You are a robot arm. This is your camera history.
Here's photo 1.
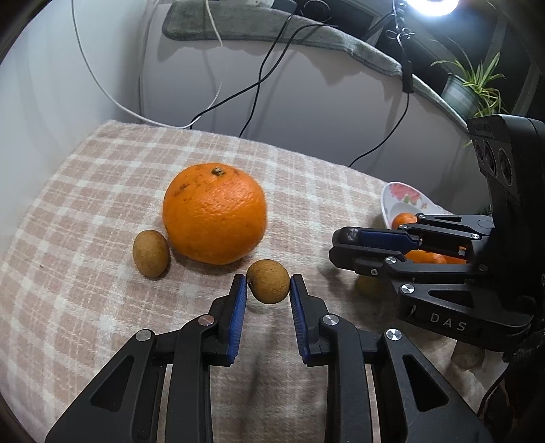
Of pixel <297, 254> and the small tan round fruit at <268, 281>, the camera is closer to the small tan round fruit at <268, 281>.
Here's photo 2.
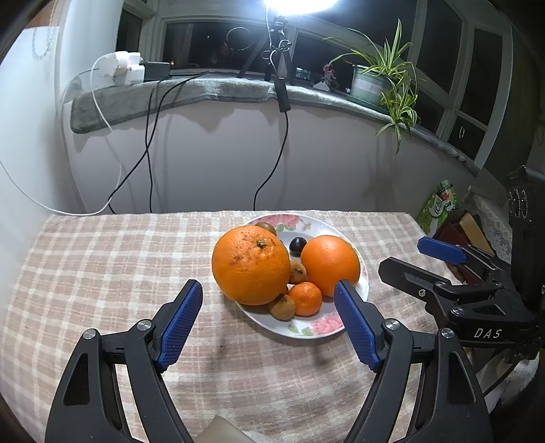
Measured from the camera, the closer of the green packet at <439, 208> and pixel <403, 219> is pixel <403, 219>.
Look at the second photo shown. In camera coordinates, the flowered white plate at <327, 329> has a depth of 0.184 m.
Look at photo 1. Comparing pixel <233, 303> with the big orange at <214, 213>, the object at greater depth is the big orange at <214, 213>.
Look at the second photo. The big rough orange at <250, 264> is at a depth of 0.162 m.
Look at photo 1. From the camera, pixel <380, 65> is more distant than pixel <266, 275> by 0.142 m.
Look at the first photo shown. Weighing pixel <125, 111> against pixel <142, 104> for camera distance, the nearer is pixel <125, 111>.
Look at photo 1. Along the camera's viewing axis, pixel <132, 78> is 0.251 m out.
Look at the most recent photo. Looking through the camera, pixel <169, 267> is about 0.240 m away.
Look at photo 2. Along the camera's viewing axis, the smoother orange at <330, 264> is 0.210 m out.
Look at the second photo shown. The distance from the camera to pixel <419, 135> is 0.464 m.
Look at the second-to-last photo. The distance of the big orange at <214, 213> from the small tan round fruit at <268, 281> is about 0.048 m.
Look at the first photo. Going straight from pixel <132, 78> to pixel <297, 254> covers 0.413 m.
